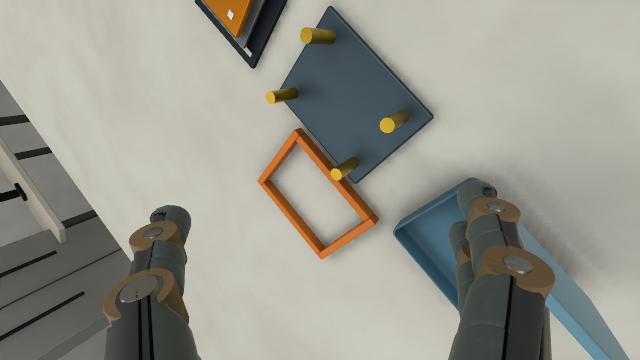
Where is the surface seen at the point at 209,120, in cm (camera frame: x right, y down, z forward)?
(-21.5, -11.6, 52.8)

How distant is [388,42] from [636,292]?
349mm

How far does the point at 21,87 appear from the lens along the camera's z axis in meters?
1.150

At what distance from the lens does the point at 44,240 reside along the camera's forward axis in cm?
240.8

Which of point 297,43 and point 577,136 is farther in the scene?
point 297,43

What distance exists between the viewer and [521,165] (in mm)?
276

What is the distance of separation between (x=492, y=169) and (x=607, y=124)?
3.62 inches

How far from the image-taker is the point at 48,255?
7.588ft

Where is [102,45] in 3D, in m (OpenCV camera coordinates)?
(-0.521, -0.322, 0.651)

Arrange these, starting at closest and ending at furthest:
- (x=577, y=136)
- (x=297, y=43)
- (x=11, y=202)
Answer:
(x=577, y=136) → (x=297, y=43) → (x=11, y=202)

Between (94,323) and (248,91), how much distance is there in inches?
115.29

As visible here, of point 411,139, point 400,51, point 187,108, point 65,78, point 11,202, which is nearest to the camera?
point 400,51

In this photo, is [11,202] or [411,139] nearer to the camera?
[411,139]

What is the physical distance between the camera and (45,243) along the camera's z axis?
7.876 ft

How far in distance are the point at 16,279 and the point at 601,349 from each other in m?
3.373

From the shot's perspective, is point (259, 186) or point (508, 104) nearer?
point (508, 104)

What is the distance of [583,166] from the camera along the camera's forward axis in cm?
25.0

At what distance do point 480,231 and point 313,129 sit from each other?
327 millimetres

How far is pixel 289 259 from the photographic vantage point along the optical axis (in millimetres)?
548

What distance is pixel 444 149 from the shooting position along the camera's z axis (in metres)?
0.311

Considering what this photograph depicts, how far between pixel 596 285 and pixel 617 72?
207 millimetres

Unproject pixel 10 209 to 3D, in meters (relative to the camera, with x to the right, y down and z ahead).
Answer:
(-4.225, 0.403, 3.712)

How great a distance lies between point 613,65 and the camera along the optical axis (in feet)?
0.714
